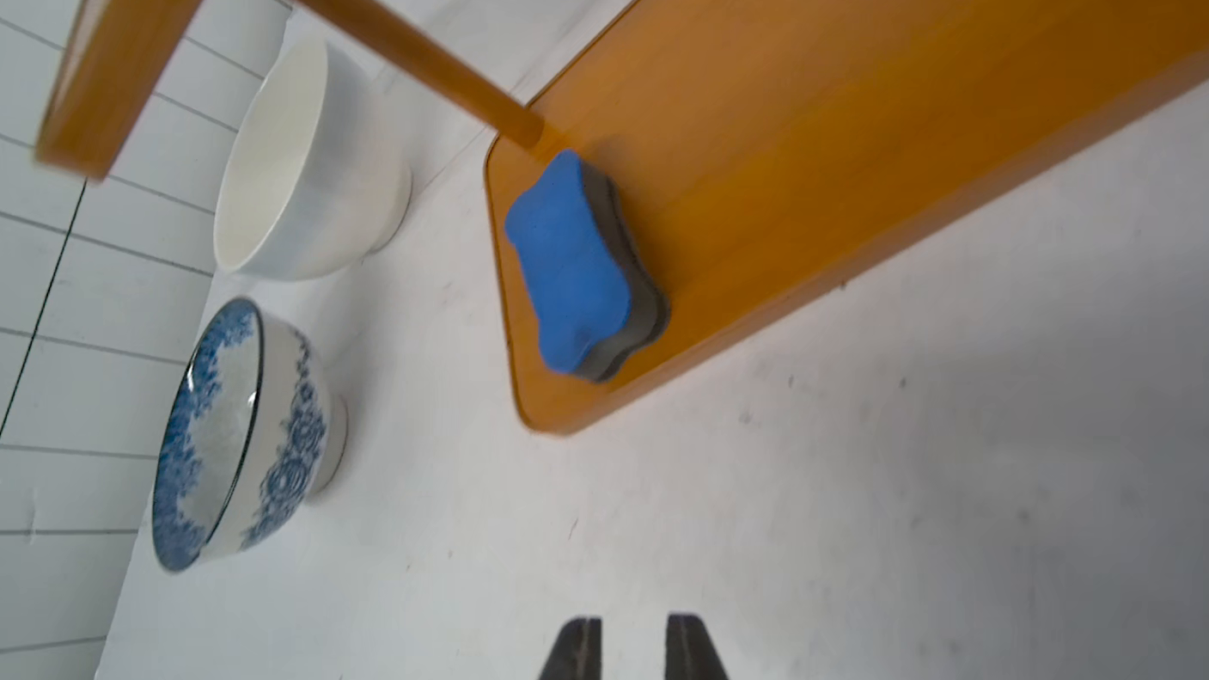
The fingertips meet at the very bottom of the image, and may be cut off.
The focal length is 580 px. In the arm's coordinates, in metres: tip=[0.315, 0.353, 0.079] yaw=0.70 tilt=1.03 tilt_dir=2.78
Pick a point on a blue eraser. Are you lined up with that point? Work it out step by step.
Blue eraser: pixel (598, 303)
Where the gripper would land if lowered straight down: (795, 625)
Gap right in the image ≈ -0.040 m
Gap up in the image ≈ 0.080 m
Image right, in the arm's axes = (cos(yaw), sin(yaw)) = (cos(0.70), sin(0.70)) = (0.765, 0.644)
Image up, in the arm's axes = (-sin(yaw), cos(yaw)) = (-0.644, 0.765)
Move = gap right * image right + gap up * image up = -0.040 * (0.765, 0.644) + 0.080 * (-0.644, 0.765) = (-0.082, 0.035) m
New position = tip + move = (0.315, 0.353) + (-0.082, 0.035) = (0.233, 0.388) m
Distance to move = sqrt((-0.082)^2 + 0.035^2) = 0.089 m
Lined up (within 0.02 m)? 0.089 >= 0.02, so no
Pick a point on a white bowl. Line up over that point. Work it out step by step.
White bowl: pixel (318, 180)
Where the gripper would land if lowered straight down: (795, 625)
Gap right in the image ≈ -0.182 m
Gap up in the image ≈ 0.161 m
Image right, in the arm's axes = (cos(yaw), sin(yaw)) = (cos(0.70), sin(0.70)) = (0.765, 0.644)
Image up, in the arm's axes = (-sin(yaw), cos(yaw)) = (-0.644, 0.765)
Move = gap right * image right + gap up * image up = -0.182 * (0.765, 0.644) + 0.161 * (-0.644, 0.765) = (-0.243, 0.006) m
New position = tip + move = (0.315, 0.353) + (-0.243, 0.006) = (0.072, 0.359) m
Distance to move = sqrt((-0.243)^2 + 0.006^2) = 0.243 m
Lined up before moving (within 0.02 m)? 0.243 >= 0.02, so no
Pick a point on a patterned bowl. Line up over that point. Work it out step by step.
Patterned bowl: pixel (260, 424)
Where the gripper would land if lowered straight down: (795, 625)
Gap right in the image ≈ -0.205 m
Gap up in the image ≈ 0.063 m
Image right, in the arm's axes = (cos(yaw), sin(yaw)) = (cos(0.70), sin(0.70)) = (0.765, 0.644)
Image up, in the arm's axes = (-sin(yaw), cos(yaw)) = (-0.644, 0.765)
Move = gap right * image right + gap up * image up = -0.205 * (0.765, 0.644) + 0.063 * (-0.644, 0.765) = (-0.197, -0.084) m
New position = tip + move = (0.315, 0.353) + (-0.197, -0.084) = (0.118, 0.269) m
Distance to move = sqrt((-0.197)^2 + (-0.084)^2) = 0.214 m
Lined up before moving (within 0.02 m)? 0.214 >= 0.02, so no
